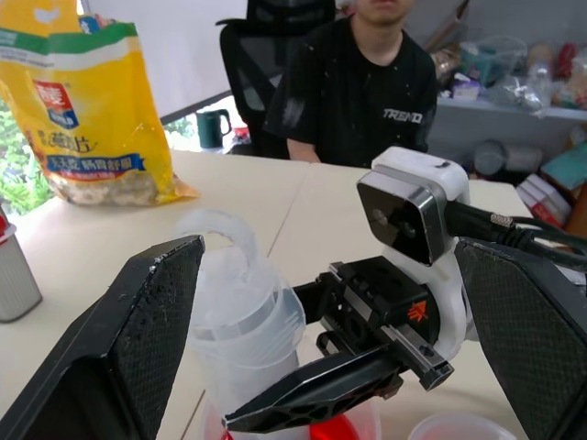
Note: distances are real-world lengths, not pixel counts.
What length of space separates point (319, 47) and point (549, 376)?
914 millimetres

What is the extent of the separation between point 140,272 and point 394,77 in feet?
3.02

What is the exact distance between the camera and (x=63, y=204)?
1.765 feet

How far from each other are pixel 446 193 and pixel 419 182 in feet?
0.04

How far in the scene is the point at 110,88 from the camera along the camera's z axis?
17.43 inches

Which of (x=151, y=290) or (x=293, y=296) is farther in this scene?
(x=293, y=296)

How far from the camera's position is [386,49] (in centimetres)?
84.4

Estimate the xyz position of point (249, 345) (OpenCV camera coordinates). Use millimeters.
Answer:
(-16, 45, 132)

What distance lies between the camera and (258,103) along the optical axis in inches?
45.35

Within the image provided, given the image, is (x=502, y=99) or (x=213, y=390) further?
(x=502, y=99)

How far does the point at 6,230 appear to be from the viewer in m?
0.33

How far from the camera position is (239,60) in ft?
3.64

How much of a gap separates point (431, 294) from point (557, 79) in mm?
1614

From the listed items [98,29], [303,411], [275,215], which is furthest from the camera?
[275,215]

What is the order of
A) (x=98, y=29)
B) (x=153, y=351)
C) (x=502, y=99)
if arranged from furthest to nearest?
(x=502, y=99) > (x=98, y=29) > (x=153, y=351)

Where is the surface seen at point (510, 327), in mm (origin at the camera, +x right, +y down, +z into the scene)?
(47, 23, 77)

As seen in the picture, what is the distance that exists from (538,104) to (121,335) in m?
1.60

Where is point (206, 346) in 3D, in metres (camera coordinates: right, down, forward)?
(-0.032, 0.045, 0.131)

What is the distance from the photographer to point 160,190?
1.748 ft

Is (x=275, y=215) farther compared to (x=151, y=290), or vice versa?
(x=275, y=215)

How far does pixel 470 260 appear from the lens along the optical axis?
3.73 inches

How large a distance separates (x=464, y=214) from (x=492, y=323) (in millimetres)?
72

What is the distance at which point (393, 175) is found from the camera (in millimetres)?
167
